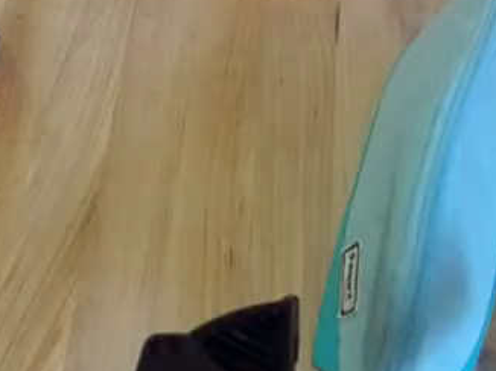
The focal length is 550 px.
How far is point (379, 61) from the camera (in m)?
0.349
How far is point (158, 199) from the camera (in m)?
0.321
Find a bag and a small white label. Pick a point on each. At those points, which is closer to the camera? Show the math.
Bag: at (428, 219), depth ≈ 20.0 cm
Small white label: at (350, 254), depth ≈ 25.3 cm
Compare the depths: 20.0 < 25.3
Closer to the camera: bag
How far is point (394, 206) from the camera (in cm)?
21.5
